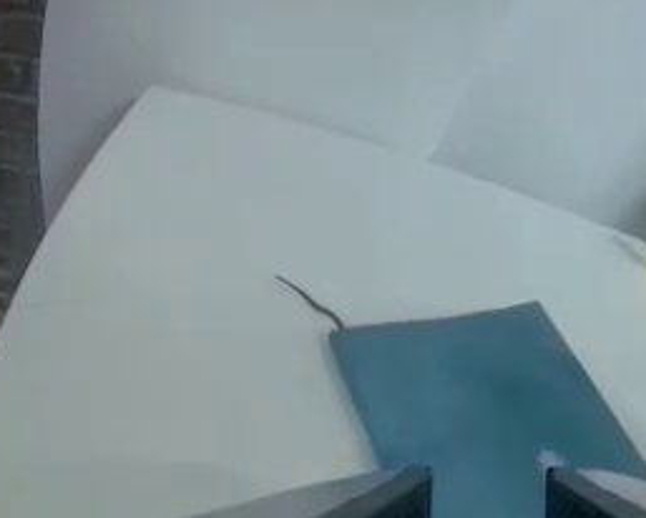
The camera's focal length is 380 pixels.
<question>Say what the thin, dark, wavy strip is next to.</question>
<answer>A corner of the teal notebook</answer>
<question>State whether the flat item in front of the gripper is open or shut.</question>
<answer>It is shut and lying flat.</answer>
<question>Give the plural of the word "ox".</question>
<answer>Oxen</answer>
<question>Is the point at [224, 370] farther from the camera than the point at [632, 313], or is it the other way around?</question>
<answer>The point at [632, 313].</answer>
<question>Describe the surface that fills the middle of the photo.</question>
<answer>It is a smooth, pale white surface with a curved edge.</answer>
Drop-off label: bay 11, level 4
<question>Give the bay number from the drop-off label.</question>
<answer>The label gives bay 11.</answer>
